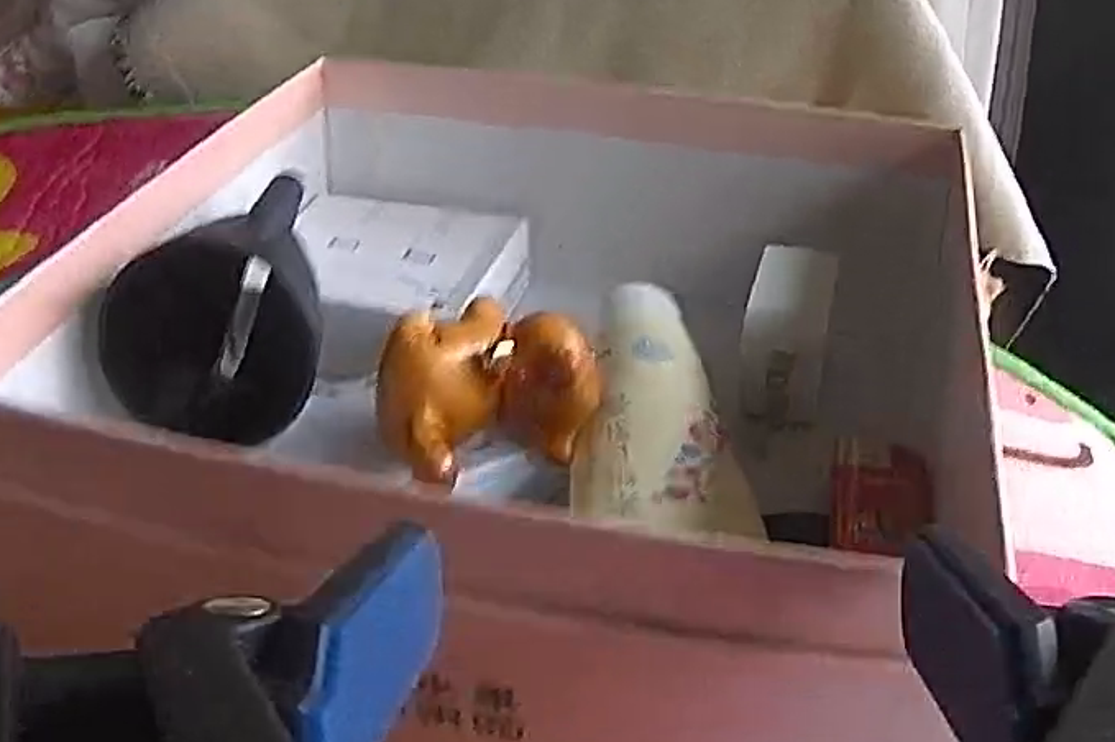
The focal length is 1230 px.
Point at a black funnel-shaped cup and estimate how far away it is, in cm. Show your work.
Position in the image: (214, 342)
Opposite edges: (176, 237), (283, 431)
Apparent size = sqrt((283 - 176)^2 + (431 - 237)^2) = 222 px
True size: about 4.7 cm
Distance from the camera = focal length * true size / apparent size = 1230 * 4.7 / 222 = 26.0 cm
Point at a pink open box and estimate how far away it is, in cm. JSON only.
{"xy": [651, 631], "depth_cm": 18.0}
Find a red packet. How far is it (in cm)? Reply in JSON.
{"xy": [880, 498], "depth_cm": 26.9}
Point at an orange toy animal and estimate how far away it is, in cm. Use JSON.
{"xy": [485, 391], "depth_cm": 25.8}
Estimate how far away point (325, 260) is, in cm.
33.0
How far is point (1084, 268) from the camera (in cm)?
106.4
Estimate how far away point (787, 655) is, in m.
0.177
